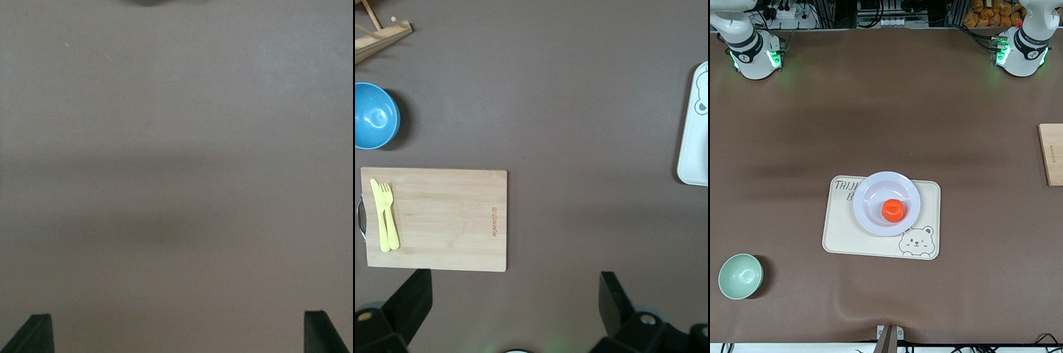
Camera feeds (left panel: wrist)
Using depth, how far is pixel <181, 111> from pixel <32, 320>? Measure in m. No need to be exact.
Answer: around 0.42 m
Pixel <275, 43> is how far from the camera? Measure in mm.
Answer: around 510 mm
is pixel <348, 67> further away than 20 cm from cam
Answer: yes
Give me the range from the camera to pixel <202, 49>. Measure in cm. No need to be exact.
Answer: around 52 cm
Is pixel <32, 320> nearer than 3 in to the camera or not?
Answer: no
